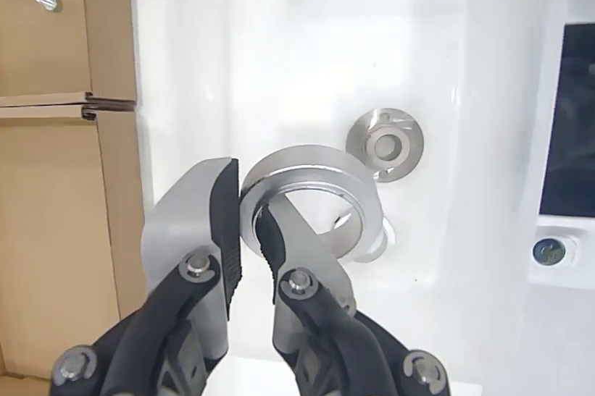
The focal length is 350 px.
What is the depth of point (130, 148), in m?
0.29
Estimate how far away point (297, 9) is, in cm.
25.8
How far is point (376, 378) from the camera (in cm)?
6.7
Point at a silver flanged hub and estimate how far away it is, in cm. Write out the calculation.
Pixel: (388, 140)
Opposite edges: (361, 115), (412, 169)
Size in the image = √((412 − 361)² + (169 − 115)²) = 74 px
True size ≈ 5.5 cm
Distance = focal length × true size / size in the image = 350 × 5.5 / 74 = 26.0 cm
